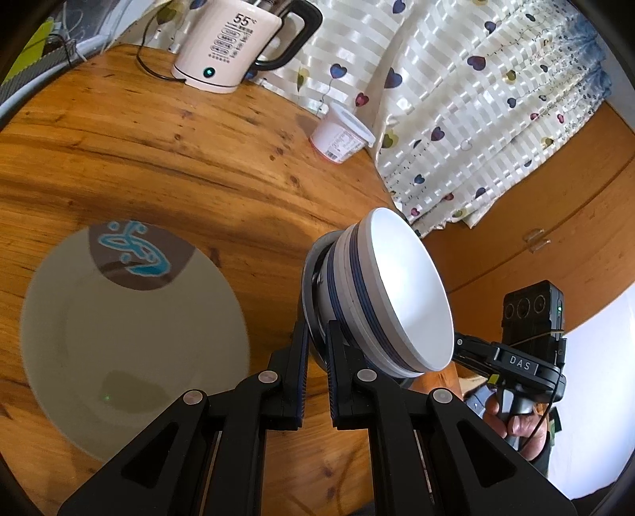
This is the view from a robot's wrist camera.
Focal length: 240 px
Question: Compared with the spot at pixel <355, 242>, is the spot at pixel <417, 209> closer to the camera? (Y/N)
Answer: N

Question: Which is nearer to us in this shot, the spot at pixel <170, 275> or the spot at pixel <153, 195>?
Answer: the spot at pixel <170, 275>

Question: Who's farther from the camera here, the spot at pixel <378, 331> or the spot at pixel <225, 190>?
Answer: the spot at pixel <225, 190>

Question: How far away does the spot at pixel <293, 87> sit from the point where this was shot?
Answer: 499mm

Question: Please estimate how far the spot at pixel <293, 87> lies from the spot at pixel <355, 242>.
Answer: 583mm

Question: How far is the spot at pixel <378, 331> located from the spot at pixel <417, 209>?
Answer: 1043mm

